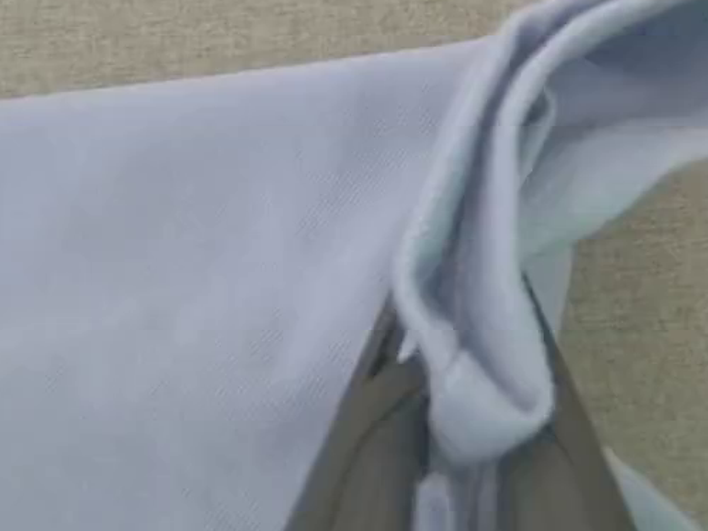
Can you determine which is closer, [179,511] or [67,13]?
[179,511]

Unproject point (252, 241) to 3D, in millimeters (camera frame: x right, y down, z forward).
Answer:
(-21, -5, 156)

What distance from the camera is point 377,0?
0.176 metres

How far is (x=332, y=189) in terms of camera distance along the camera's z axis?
0.156 m

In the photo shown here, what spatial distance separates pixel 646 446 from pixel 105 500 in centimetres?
10.7

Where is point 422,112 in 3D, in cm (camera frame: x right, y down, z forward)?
(1.5, -3.4, 15.5)

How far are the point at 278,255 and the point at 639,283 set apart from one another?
0.259 ft

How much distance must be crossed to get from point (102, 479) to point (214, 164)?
67mm

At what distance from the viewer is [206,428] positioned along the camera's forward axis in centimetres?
14.7

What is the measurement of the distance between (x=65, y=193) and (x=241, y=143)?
0.130 ft

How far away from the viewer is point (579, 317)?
149 mm

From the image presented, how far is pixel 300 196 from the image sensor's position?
0.157 m

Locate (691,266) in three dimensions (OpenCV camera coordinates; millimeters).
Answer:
(75, 1, 148)

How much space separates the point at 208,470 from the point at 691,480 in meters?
0.096

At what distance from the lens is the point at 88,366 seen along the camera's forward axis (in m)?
0.153

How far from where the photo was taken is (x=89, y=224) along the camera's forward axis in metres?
0.162

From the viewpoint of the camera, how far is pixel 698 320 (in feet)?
0.476

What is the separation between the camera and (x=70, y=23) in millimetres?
185

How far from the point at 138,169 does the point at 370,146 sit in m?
0.052
